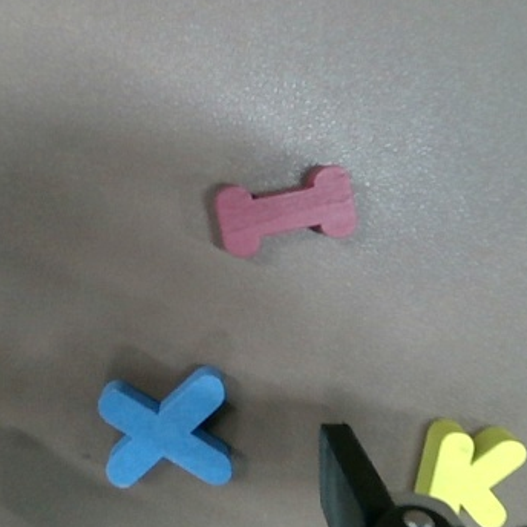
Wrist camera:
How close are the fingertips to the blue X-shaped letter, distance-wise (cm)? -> 2 centimetres.
